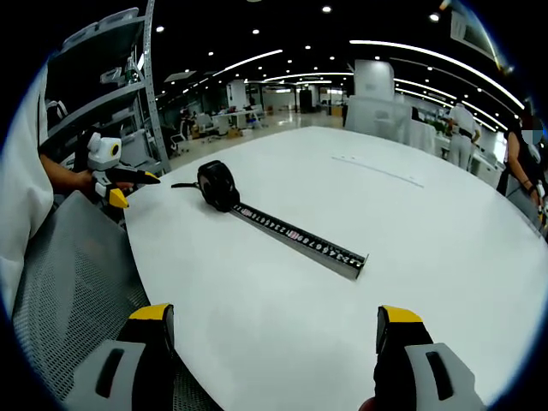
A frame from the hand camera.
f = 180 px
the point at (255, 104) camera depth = 5219 millimeters
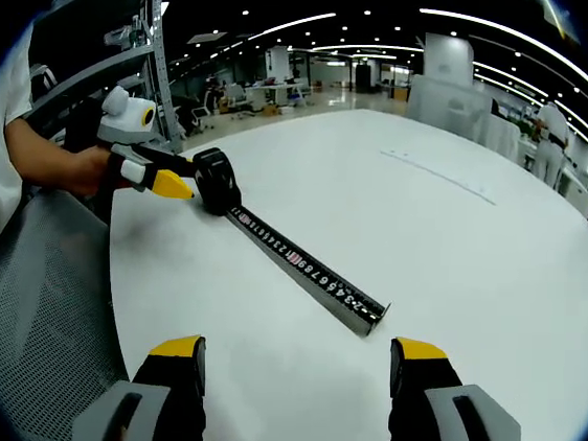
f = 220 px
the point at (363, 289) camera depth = 189 millimeters
